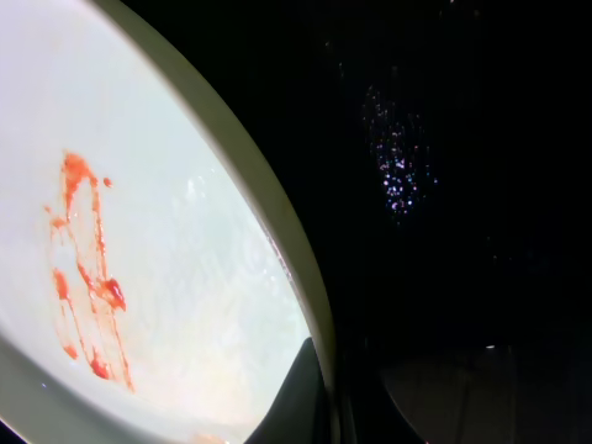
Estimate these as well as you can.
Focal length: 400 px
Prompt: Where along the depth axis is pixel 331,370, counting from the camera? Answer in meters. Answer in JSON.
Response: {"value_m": 0.084}

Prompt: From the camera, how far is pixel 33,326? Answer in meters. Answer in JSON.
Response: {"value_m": 0.170}

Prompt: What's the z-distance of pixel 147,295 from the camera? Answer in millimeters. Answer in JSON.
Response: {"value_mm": 130}

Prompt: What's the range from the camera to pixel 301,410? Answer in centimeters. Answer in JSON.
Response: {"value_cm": 6.2}

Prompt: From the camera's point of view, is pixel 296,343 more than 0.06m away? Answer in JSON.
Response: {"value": true}

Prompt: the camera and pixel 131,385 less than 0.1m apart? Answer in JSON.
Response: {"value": false}

